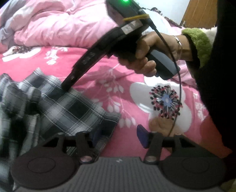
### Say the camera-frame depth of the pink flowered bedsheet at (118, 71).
0.305 metres.

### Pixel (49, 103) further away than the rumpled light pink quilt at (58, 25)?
Nope.

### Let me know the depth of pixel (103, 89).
0.242 metres.

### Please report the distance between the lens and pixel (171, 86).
0.357 metres.

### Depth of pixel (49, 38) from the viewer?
0.261 metres.

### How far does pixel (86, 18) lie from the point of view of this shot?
0.262 metres.

